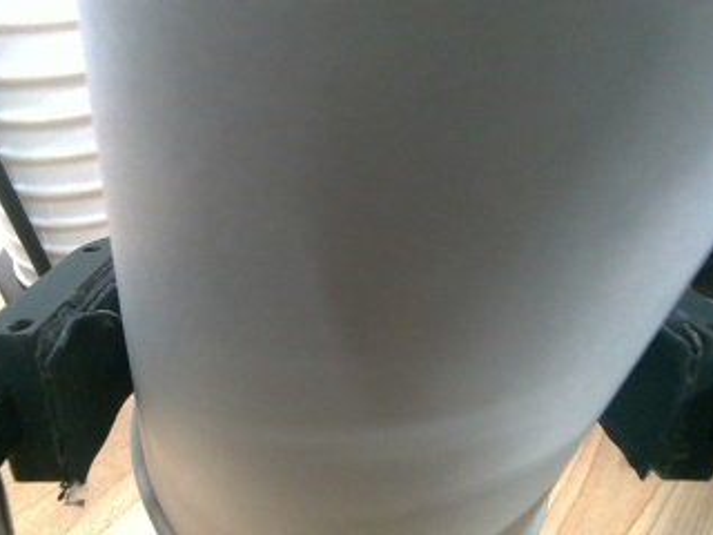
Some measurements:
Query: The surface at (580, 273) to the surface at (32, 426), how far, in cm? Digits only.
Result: 7.3
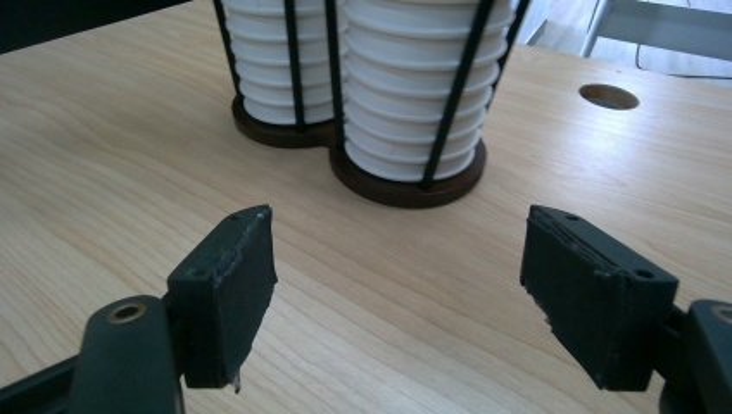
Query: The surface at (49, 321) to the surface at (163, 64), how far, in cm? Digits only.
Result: 28.5
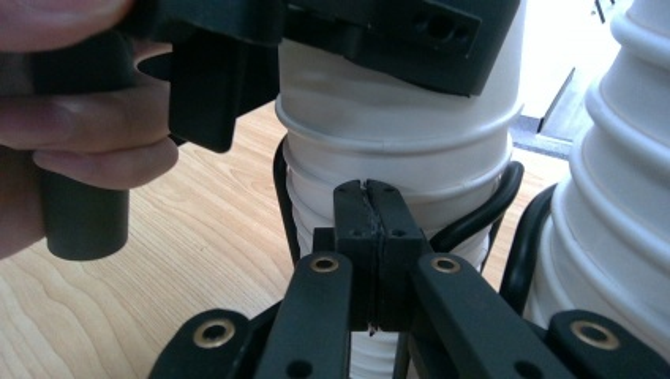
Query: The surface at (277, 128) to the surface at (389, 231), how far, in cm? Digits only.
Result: 37.2
